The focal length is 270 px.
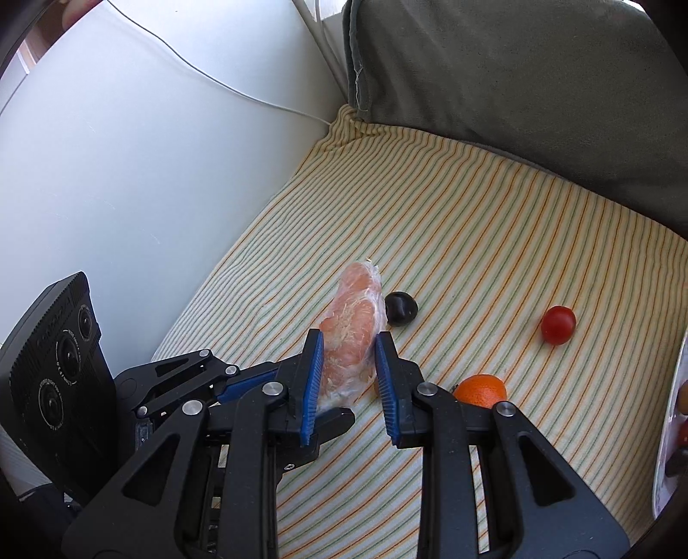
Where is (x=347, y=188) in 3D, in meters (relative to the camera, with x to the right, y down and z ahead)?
(0.002, -0.093, 0.287)

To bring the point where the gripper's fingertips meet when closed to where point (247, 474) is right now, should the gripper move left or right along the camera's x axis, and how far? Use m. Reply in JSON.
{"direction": "left", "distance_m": 0.023}

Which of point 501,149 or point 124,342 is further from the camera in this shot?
point 124,342

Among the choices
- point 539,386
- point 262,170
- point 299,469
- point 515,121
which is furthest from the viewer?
point 262,170

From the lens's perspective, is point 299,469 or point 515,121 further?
point 515,121

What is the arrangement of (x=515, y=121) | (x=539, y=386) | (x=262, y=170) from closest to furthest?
(x=539, y=386) < (x=515, y=121) < (x=262, y=170)

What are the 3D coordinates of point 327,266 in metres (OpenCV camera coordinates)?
(-0.017, -0.005, 0.239)

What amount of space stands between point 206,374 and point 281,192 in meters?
0.253

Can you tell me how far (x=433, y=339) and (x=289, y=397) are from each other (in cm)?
12.3

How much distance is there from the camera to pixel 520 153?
20.6 centimetres

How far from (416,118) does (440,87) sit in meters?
0.054

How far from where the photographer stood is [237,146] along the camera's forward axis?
10.75 inches

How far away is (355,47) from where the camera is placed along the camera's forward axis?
8.25 inches

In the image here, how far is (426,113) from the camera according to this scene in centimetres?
25.5

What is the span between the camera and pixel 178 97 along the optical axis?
0.636 ft

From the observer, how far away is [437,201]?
227mm

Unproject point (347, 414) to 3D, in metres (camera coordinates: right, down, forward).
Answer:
(0.001, 0.065, 0.107)

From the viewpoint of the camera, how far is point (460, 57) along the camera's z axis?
16.3 centimetres

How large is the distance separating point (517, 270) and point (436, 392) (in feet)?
0.455

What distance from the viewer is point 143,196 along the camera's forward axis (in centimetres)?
21.8

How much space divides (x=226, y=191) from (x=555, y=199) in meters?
0.351

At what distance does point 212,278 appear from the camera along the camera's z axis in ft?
0.991

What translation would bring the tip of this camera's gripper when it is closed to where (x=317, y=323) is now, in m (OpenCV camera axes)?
(-0.024, 0.005, 0.081)

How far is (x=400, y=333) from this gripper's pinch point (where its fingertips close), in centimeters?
6.5

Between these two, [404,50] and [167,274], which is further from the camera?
[167,274]

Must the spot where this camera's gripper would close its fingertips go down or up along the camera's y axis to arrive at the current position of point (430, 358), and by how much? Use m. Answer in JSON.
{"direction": "down", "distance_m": 0.021}

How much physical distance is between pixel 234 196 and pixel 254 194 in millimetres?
27
